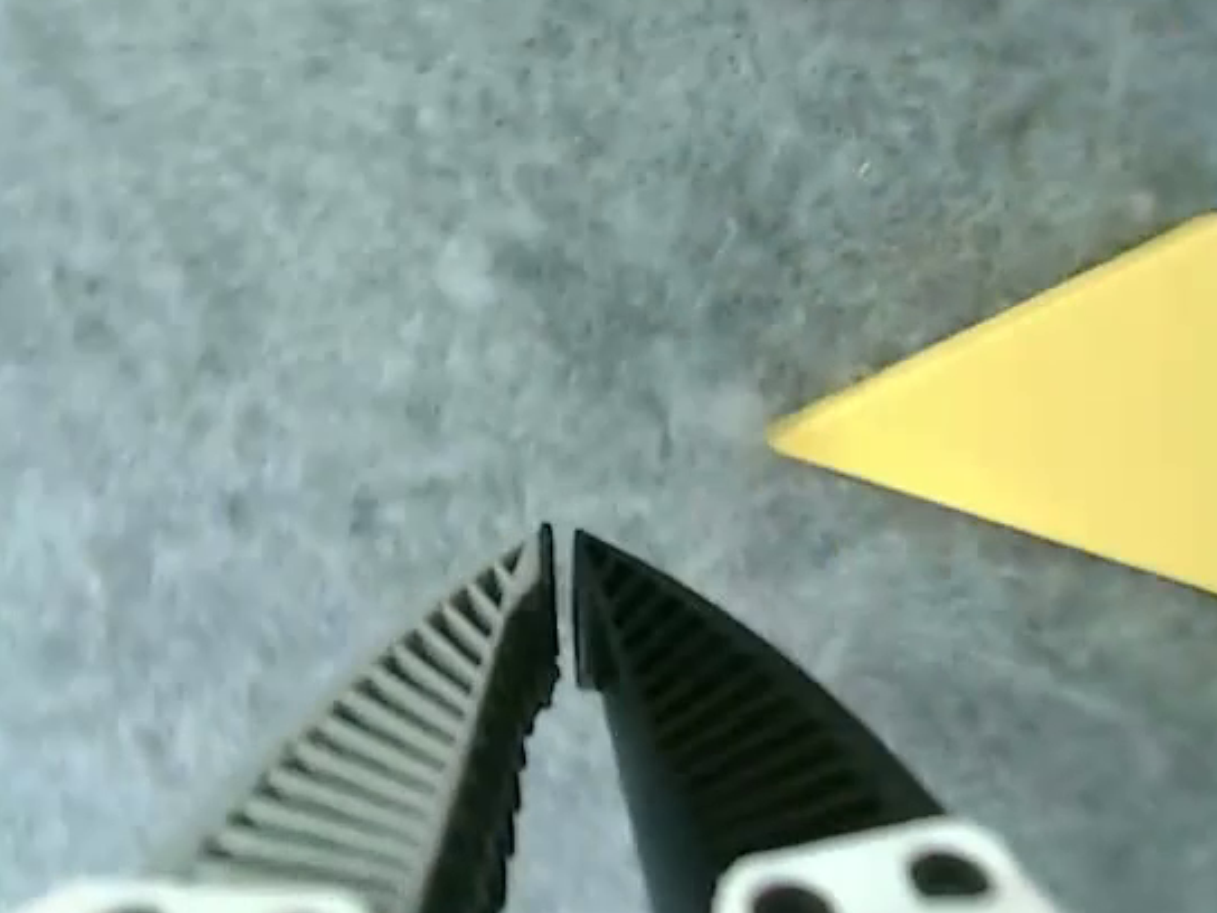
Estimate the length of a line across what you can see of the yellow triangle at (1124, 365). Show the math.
Physical size ≈ 4.2 cm
Edges: (1068, 541), (1167, 233)
Size in the image = √((1167 - 1068)² + (541 - 233)²) = 324 px
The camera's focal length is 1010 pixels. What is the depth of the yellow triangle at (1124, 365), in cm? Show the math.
Distance = focal length · physical size / size in the image = 1010 · 4.2 / 324 = 13.1 cm
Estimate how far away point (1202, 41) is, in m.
0.12
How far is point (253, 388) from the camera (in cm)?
14.2
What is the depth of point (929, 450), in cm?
13.6
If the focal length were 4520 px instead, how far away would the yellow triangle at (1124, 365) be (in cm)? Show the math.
Distance = focal length · physical size / size in the image = 4520 · 4.2 / 324 = 58.6 cm
